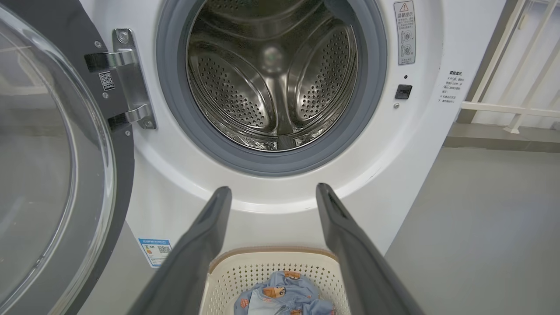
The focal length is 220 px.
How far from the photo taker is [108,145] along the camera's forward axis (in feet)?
0.77

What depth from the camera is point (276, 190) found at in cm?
41.3

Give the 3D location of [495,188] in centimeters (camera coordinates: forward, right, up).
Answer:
(86.9, 91.0, -14.2)

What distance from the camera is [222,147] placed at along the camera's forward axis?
360mm

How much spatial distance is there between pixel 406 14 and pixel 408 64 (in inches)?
2.52

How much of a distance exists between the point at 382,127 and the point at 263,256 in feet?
1.10

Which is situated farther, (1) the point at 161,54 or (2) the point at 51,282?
(1) the point at 161,54

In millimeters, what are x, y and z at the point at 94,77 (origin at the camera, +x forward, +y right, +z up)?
(223, -194, 82)

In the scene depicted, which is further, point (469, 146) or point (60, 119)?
point (469, 146)

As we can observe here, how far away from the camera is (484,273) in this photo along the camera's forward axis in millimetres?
544

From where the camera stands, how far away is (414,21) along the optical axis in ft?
0.89

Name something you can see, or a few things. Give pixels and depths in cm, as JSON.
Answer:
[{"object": "basket", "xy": [271, 253], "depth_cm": 44.6}, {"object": "metal hinge", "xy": [131, 83], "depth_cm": 27.6}]

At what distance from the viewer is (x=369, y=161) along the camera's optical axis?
382 millimetres

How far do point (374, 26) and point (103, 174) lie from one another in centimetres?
37.1

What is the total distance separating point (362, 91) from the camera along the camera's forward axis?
1.066 feet

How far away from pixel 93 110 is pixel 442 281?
0.76 m

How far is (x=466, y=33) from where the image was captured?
26.8 cm
